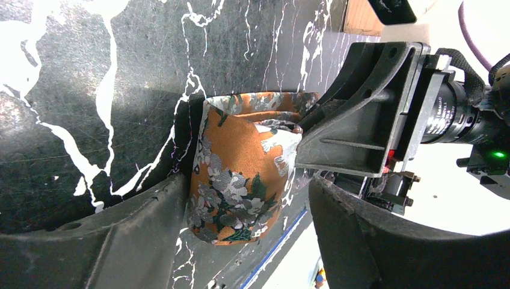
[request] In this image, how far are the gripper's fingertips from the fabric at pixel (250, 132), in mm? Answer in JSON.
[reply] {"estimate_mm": 41}
